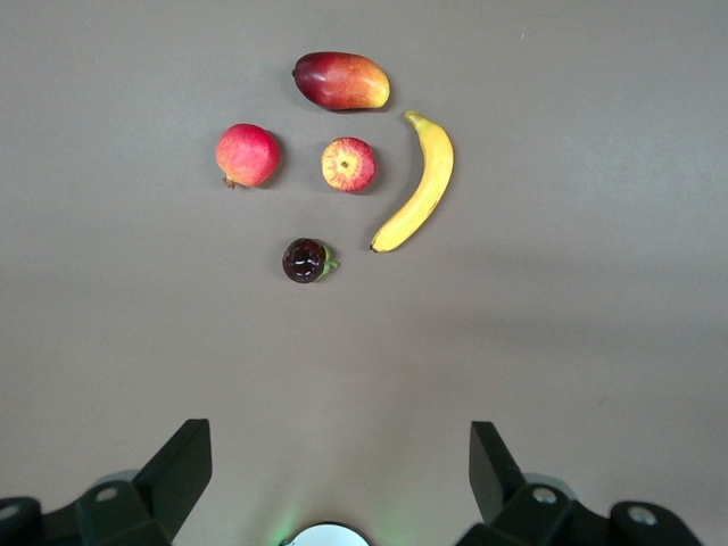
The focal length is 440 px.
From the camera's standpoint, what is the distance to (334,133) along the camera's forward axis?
0.602 m

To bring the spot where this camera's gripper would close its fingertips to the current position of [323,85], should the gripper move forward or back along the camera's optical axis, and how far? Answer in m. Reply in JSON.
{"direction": "forward", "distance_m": 0.374}

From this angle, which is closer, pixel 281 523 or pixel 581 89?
pixel 581 89

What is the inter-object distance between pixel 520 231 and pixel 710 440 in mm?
438

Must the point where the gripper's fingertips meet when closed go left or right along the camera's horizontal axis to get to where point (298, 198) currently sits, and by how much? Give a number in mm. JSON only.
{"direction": "left", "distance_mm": 87}

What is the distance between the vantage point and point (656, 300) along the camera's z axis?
2.041ft

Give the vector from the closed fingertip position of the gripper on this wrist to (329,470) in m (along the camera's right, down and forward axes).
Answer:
(-0.051, 0.248, 0.544)

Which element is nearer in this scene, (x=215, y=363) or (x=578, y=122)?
(x=578, y=122)

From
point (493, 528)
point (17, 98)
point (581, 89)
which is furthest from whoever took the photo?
point (17, 98)

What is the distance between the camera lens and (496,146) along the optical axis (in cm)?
59.4

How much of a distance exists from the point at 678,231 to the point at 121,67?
79.7 centimetres

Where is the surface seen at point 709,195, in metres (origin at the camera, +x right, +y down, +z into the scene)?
(0.461, -0.112, 0.589)

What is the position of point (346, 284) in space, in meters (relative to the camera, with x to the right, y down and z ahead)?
(-0.031, 0.010, 0.644)

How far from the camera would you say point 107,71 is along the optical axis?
1.968 ft

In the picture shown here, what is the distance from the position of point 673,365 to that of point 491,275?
30.2 cm

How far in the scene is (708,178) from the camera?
0.585 metres

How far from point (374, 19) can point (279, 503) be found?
74.3cm

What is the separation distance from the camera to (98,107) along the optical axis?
0.610m

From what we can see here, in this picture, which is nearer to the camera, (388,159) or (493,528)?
(493,528)

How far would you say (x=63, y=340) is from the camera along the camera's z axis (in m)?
0.686

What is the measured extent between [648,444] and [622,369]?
0.436 feet

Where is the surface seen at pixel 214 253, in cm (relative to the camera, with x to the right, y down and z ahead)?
(-22.4, -3.6, 64.5)

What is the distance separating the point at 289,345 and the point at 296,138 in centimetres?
30.1

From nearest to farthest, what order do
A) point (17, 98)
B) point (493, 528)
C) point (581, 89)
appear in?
point (493, 528) → point (581, 89) → point (17, 98)

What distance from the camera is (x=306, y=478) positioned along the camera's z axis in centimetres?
71.4

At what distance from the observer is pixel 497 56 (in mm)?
571

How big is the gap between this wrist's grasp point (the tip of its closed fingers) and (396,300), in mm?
484
